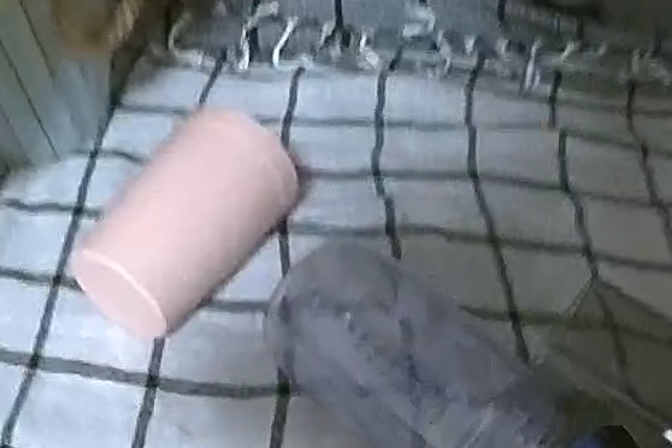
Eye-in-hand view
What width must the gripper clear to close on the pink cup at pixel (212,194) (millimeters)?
Roughly 66 mm.
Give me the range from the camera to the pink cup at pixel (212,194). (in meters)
That's 0.348 m.
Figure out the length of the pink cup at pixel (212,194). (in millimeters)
120 mm.
